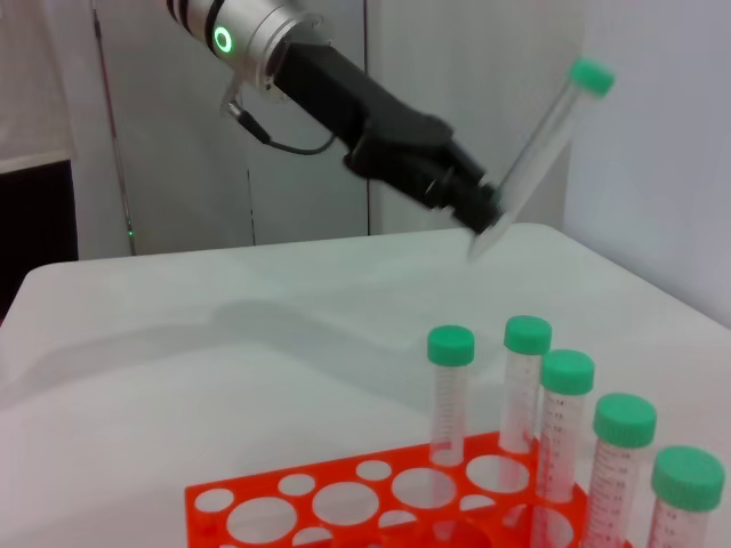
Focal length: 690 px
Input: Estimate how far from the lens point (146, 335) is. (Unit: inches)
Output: 23.3 in
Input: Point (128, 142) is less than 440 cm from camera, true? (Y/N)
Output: Y
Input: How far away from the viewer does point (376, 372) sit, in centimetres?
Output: 54.5 cm
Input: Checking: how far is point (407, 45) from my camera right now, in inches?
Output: 61.2 in
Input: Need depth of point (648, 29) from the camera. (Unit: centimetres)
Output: 70.8 cm
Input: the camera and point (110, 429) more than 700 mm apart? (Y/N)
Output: N
